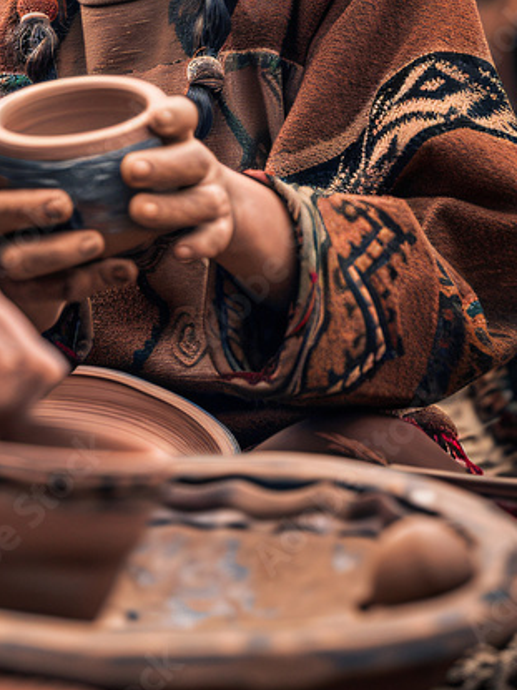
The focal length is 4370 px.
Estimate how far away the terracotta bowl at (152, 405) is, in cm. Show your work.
Endpoints: (52, 389), (240, 449)
Real span ≈ 10.7 cm
Span in the image = √((240 − 52)² + (449 − 389)²) = 197 px
Distance from the camera = focal length × real span ÷ span in the image = 4370 × 10.7 ÷ 197 = 237.4 cm
